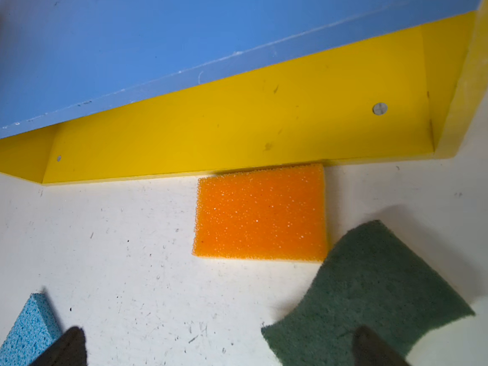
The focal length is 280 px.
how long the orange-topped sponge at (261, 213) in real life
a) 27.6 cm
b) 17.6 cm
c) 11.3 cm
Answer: c)
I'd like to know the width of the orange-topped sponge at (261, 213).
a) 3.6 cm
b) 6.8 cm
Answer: b)
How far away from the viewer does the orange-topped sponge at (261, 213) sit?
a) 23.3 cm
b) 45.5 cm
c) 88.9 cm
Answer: a)
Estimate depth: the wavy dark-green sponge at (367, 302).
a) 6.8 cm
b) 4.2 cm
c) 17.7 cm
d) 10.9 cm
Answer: c)
